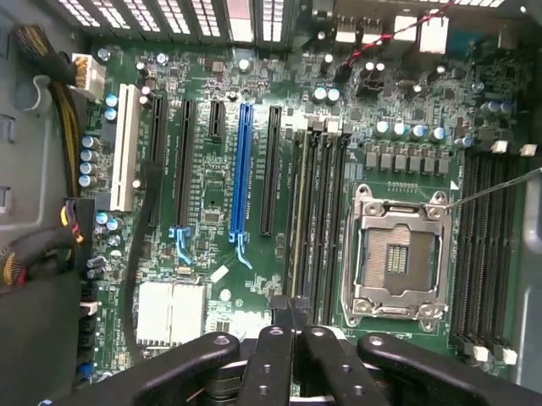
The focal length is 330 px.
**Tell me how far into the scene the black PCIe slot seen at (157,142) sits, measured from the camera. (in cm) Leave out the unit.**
23.5

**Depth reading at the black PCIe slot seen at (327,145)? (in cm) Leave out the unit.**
23.5

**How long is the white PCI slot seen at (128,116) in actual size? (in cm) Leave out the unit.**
8.6

